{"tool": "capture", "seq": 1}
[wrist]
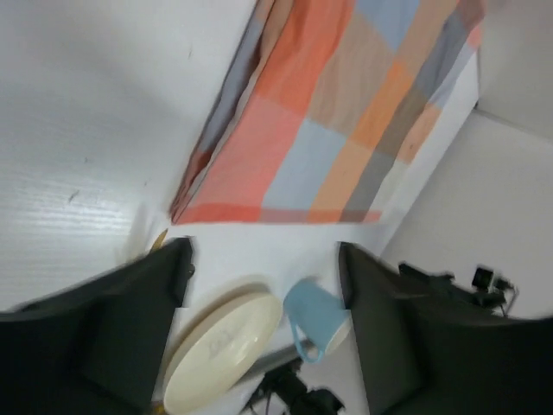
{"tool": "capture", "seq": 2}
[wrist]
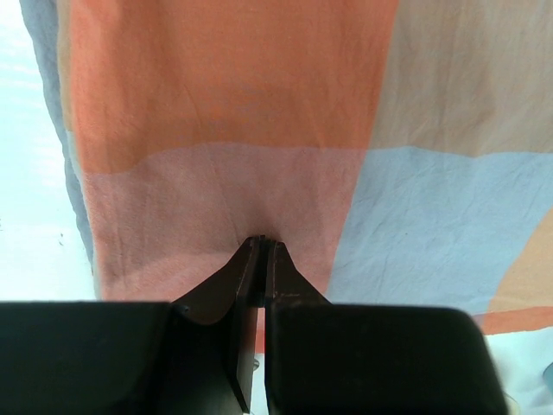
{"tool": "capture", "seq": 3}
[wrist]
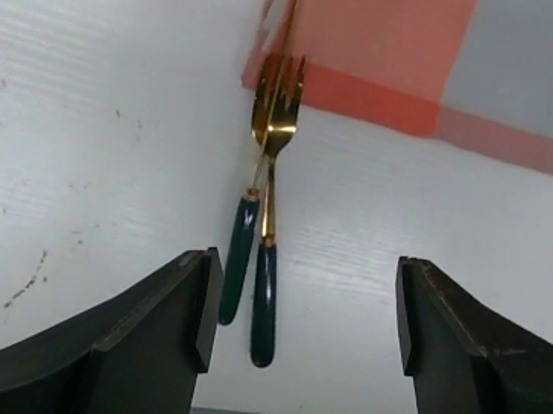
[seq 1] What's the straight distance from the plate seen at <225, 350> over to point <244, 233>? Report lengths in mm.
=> 222 mm
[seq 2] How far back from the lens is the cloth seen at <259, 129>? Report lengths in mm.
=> 118 mm
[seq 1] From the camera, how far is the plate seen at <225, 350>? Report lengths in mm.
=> 499 mm
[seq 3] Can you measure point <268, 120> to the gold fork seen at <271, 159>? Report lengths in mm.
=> 24 mm
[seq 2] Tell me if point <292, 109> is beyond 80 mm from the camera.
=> yep
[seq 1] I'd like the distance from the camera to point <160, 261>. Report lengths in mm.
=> 122 mm
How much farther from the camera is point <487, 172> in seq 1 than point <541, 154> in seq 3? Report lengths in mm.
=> 522 mm
